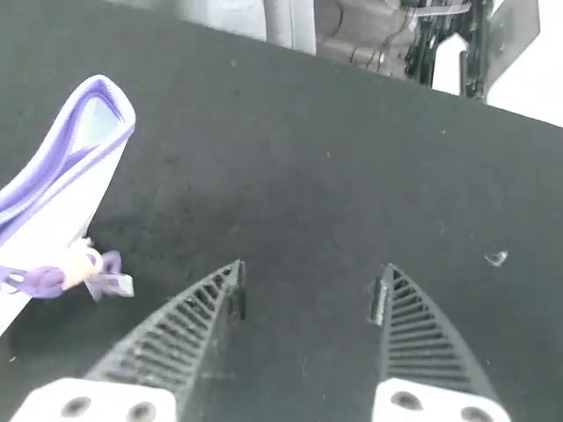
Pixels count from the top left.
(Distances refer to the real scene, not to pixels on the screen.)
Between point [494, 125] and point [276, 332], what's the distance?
Approx. 29.8 cm.
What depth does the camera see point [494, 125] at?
Approx. 40.3 cm.
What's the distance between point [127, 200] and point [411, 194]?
Approx. 25.9 cm.
